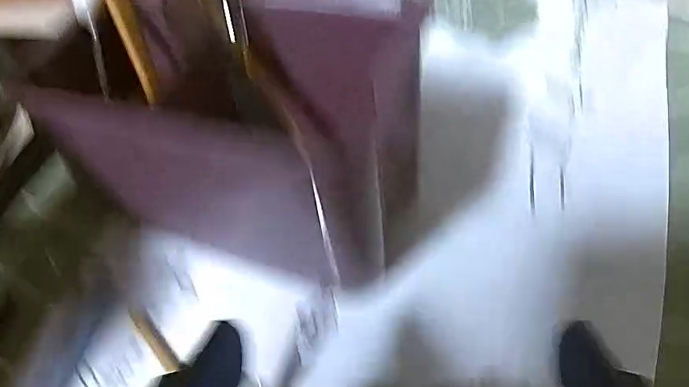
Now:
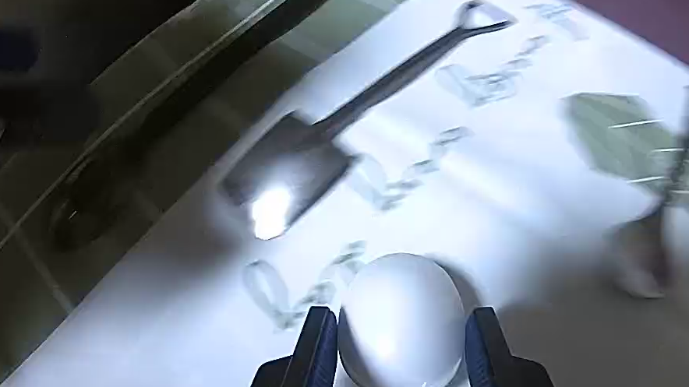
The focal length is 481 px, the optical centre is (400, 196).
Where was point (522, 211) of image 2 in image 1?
out of view
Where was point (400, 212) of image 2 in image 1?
out of view
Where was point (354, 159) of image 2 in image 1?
out of view
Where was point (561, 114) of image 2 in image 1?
out of view
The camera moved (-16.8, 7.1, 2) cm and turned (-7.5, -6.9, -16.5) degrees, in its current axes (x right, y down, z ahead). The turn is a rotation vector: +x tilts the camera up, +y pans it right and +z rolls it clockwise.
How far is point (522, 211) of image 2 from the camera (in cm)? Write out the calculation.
Match in image 1: out of view, so can't triangulate
Depth by eye ≈ 16.3 cm
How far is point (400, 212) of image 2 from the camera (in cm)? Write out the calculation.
Match in image 1: out of view, so can't triangulate
Depth by eye ≈ 16.2 cm
